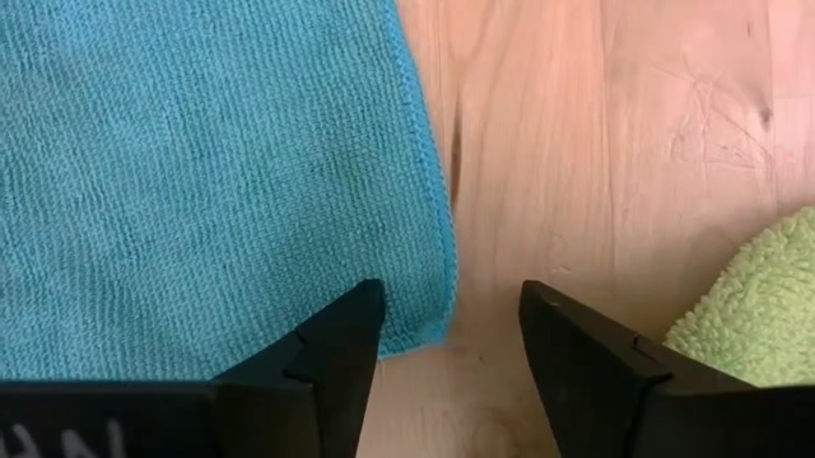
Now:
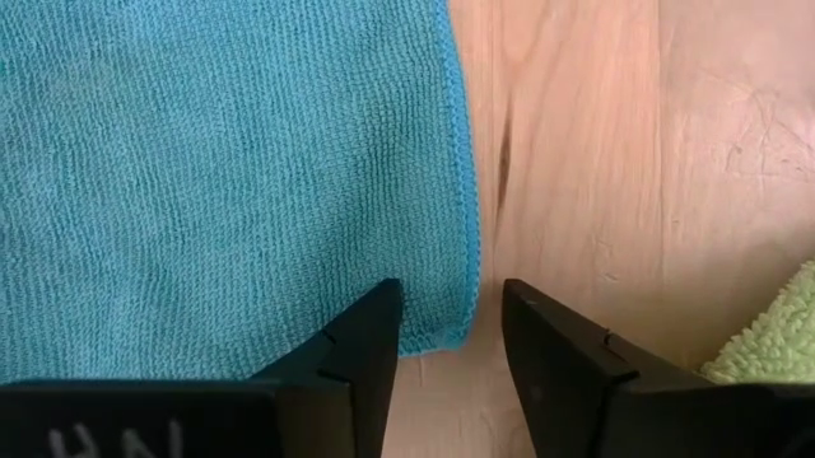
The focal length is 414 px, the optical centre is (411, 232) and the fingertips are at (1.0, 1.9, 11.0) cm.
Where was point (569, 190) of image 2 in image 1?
[521, 183]
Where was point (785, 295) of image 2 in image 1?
[724, 278]
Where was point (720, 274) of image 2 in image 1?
[668, 260]
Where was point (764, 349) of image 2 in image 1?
[704, 330]
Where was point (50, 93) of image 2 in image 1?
out of view
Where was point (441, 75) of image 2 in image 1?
[395, 73]
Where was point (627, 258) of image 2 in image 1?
[580, 249]
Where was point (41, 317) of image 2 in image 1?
out of view
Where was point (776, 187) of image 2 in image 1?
[717, 173]
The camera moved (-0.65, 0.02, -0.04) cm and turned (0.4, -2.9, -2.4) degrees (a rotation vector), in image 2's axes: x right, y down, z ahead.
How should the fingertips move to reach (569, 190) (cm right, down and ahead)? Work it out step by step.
In image 1: (521, 183)
Lens distortion: small
Corrected for the turn = (521, 183) rotated by (-0.4, 2.9, 2.4) degrees = (546, 190)
Disparity in x = 546 - 569 = -23 px
Pixels from centre = 546 - 411 = 135 px
Depth = (focal length × move right - pixels from centre × move ahead) / disparity = (414 × (-0.65) - 135 × (-0.04)) / (-23) = (-269.1 - (-5.4)) / (-23) = -263.7 / (-23) = 11.5 cm
Right of the camera = (x - centre x) × depth / focal length = (569 - 411) × 11.5 / 414 = 4.4 cm
Down from the camera = (y - centre y) × depth / focal length = (190 - 232) × 11.5 / 414 = -1.2 cm
Offset = (right, down, depth) - fingertips = (4.4, -1.2, 11.5) - (1.0, 1.9, 11.0) = (3.4, -3.1, 0.5) cm
Between the fingers? no
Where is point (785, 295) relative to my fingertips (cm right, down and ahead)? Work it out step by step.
In image 1: (724, 278)
Lens distortion: small
Corrected for the turn = (724, 278) rotated by (-0.4, 2.9, 2.4) degrees = (756, 297)
Disparity in x = 756 - 785 = -29 px
Pixels from centre = 756 - 411 = 345 px
Depth = (focal length × move right - pixels from centre × move ahead) / disparity = (414 × (-0.65) - 345 × (-0.04)) / (-29) = (-269.1 - (-13.8)) / (-29) = -255.3 / (-29) = 8.8 cm
Right of the camera ≈ 8.1 cm
Down from the camera ≈ 1.4 cm
Offset = (right, down, depth) - fingertips = (8.1, 1.4, 8.8) - (1.0, 1.9, 11.0) = (7.1, -0.5, -2.2) cm
Between the fingers? no
